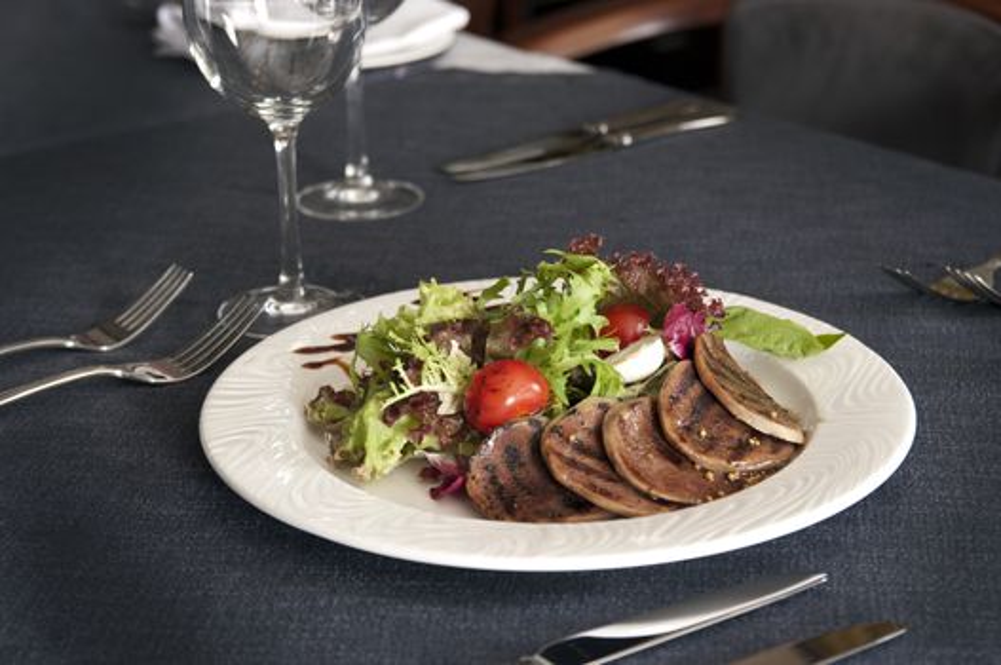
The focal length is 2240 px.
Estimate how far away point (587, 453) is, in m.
0.83
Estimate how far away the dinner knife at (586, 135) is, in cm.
123.5
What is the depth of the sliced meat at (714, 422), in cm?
85.4
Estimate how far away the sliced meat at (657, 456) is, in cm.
83.7
